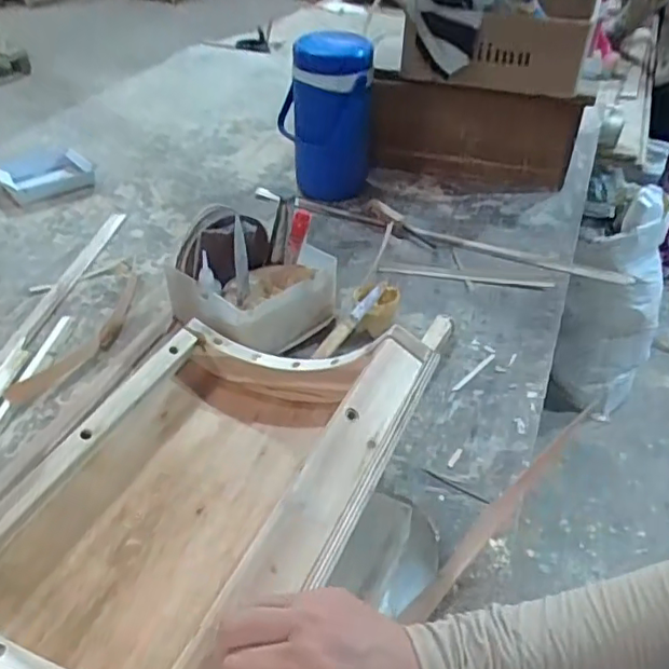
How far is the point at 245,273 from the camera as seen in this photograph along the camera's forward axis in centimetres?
77.2

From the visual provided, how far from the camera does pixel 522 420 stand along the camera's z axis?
2.256 feet

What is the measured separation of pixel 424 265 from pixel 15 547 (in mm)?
615

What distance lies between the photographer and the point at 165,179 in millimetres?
1114

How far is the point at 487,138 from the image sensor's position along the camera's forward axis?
1.114 metres

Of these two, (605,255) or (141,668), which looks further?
(605,255)

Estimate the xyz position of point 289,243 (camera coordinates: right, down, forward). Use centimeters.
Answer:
(-5.6, -11.4, 80.0)

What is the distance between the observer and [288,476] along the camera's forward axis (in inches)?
22.72

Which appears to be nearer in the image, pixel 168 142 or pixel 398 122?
pixel 398 122

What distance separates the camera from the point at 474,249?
944 millimetres

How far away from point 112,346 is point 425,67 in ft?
2.108

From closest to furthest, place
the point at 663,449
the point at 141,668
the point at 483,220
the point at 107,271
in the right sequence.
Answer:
the point at 141,668
the point at 107,271
the point at 483,220
the point at 663,449

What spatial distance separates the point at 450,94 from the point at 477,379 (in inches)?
20.18

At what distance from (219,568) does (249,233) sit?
39.6 cm

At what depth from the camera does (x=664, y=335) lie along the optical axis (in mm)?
2061

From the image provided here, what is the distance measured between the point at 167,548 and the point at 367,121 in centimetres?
74.5

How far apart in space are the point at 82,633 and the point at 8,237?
2.193 ft

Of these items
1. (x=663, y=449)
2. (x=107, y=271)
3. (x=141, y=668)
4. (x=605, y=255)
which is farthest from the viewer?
(x=663, y=449)

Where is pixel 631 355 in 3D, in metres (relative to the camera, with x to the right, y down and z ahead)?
(0.827, 0.059, 1.772)

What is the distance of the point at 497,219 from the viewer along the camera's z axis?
3.370ft

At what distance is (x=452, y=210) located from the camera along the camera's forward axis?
105.1 cm

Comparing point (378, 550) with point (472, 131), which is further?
point (472, 131)

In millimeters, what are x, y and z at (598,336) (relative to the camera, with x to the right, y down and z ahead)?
(699, 4, 1689)
